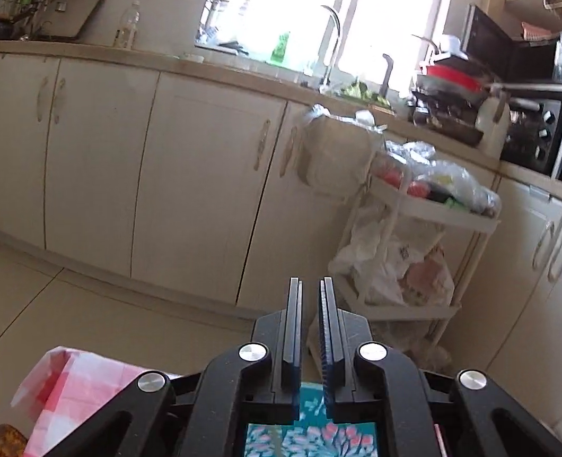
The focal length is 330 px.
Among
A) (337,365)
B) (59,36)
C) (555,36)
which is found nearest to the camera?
(337,365)

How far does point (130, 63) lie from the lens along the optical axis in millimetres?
777

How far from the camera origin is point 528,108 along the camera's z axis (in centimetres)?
93.3

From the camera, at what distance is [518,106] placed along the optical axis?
0.988 metres

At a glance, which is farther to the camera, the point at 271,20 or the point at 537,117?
the point at 271,20

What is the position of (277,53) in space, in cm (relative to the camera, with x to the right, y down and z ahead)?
(-2.8, -76.5, 129.0)

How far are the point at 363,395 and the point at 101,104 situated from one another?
1.012 metres

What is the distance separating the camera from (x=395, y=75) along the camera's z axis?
54.02 inches

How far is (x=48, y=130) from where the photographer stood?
32.51 inches

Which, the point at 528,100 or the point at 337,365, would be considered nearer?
the point at 337,365

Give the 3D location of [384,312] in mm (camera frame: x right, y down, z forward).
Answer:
(256, 214, 775)

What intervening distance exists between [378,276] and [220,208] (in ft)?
1.594

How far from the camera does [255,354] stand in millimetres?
80

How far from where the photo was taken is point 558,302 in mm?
601

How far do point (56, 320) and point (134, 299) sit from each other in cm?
29.8

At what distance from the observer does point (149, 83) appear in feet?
2.640

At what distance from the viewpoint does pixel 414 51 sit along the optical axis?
133.8 cm

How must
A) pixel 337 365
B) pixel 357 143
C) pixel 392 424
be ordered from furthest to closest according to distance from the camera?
pixel 357 143
pixel 337 365
pixel 392 424

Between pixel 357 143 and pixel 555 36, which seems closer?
pixel 357 143

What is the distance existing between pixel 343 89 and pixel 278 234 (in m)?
0.523

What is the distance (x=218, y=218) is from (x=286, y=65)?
81.2 cm

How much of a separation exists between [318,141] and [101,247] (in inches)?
30.88

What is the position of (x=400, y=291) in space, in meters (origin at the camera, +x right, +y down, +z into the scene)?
(0.307, 0.168, 0.802)
